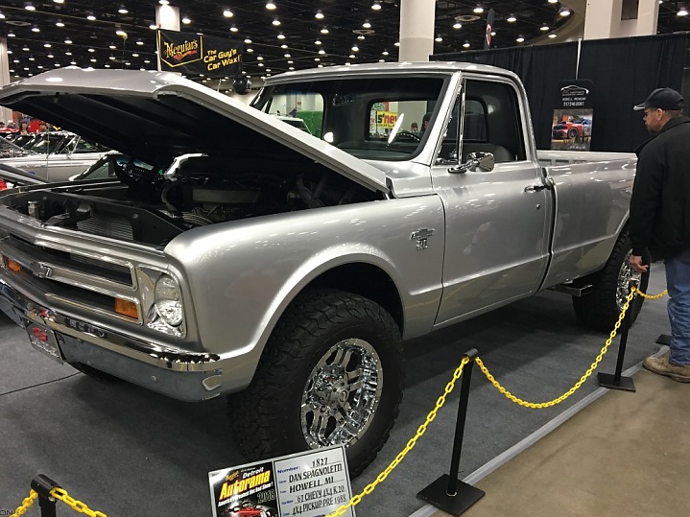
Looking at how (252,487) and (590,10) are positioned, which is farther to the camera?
(590,10)

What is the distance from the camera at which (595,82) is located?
9190 mm

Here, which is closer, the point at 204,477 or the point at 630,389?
the point at 204,477

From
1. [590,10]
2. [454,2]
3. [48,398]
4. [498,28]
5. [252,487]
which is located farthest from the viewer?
[498,28]

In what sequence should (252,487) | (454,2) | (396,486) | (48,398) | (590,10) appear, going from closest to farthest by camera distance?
(252,487) → (396,486) → (48,398) → (590,10) → (454,2)

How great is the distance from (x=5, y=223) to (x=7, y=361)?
5.98 ft

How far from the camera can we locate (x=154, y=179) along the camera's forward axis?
3.70 meters

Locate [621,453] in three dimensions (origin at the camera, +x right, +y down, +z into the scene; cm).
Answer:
(150, 106, 322)

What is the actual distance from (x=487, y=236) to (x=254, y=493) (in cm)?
197

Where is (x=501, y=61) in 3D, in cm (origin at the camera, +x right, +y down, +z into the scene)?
(268, -338, 1012)

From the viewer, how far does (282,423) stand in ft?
7.91

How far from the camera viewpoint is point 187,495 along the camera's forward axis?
271cm

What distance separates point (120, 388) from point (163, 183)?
1364mm

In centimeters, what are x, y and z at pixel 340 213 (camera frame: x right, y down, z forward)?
(-2, -20, 261)

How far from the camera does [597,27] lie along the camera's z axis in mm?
12023

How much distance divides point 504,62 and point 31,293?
920cm

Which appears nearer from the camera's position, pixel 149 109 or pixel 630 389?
pixel 149 109

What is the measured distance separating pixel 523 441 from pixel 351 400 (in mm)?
1067

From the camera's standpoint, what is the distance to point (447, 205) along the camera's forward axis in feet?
10.3

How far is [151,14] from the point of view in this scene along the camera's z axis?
20.0m

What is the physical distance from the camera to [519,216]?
3.67 metres

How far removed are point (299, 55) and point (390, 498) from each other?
30183 millimetres

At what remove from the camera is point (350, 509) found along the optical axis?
7.96ft
